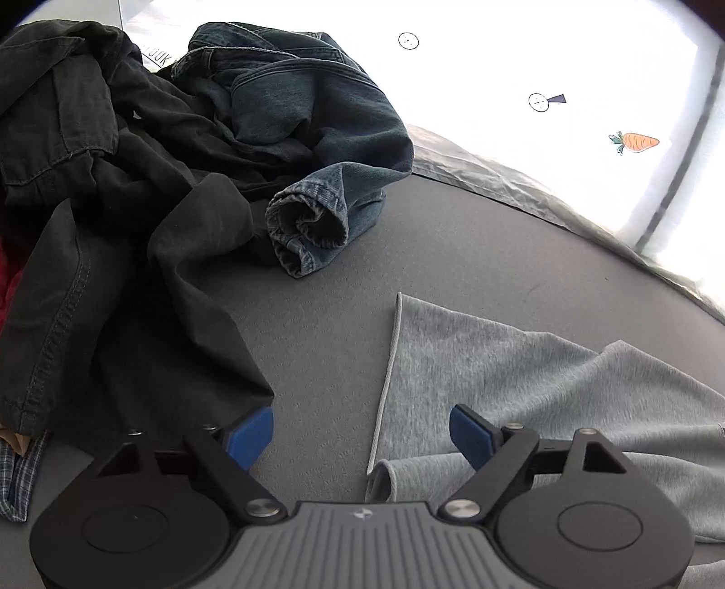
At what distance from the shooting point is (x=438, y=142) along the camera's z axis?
42.1 centimetres

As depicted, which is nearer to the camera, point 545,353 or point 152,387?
point 152,387

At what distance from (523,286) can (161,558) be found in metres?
0.300

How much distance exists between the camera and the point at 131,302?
0.640 ft

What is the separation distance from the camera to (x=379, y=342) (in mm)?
226

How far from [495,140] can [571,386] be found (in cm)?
37.2

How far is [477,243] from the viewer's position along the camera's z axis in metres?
0.302

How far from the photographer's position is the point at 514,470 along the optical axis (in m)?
0.073

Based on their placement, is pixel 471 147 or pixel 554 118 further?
pixel 471 147

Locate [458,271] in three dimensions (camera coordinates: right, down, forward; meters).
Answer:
(0.082, -0.051, 0.275)

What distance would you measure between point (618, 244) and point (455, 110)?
11.48 inches

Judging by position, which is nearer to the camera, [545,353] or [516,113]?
[545,353]

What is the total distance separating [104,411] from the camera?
0.167 meters

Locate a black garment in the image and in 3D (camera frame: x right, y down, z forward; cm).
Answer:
(113, 249), at (-15.4, -5.1, 16.5)

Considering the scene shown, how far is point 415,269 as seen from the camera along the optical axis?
273 mm

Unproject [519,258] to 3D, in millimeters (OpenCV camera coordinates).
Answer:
(151, -70, 295)

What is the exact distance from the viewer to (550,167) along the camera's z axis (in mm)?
386

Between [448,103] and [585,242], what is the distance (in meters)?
0.268
